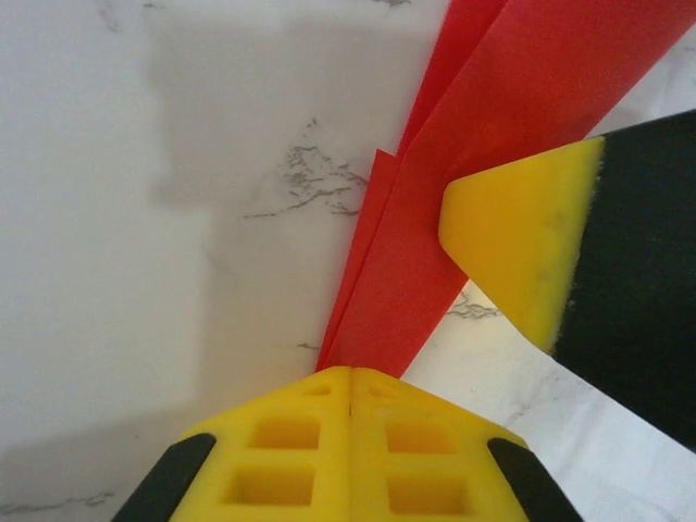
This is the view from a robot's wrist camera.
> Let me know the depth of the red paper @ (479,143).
99 millimetres
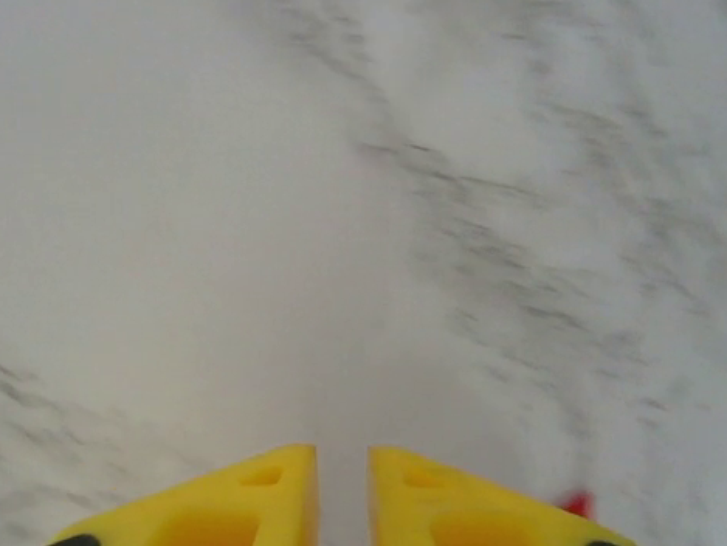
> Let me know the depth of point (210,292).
110 millimetres
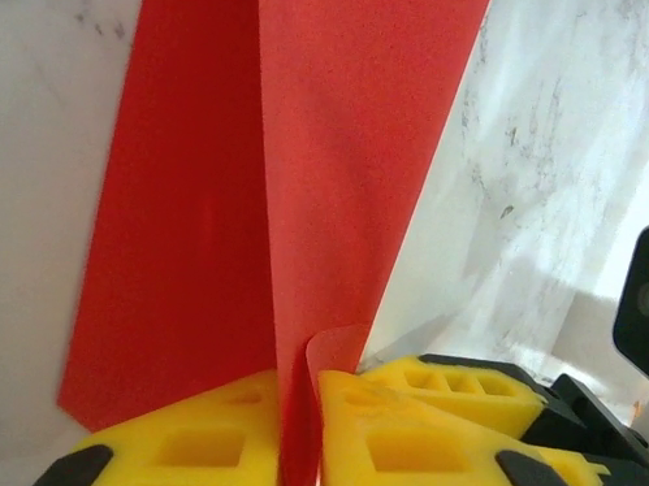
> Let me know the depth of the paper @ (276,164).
85 millimetres
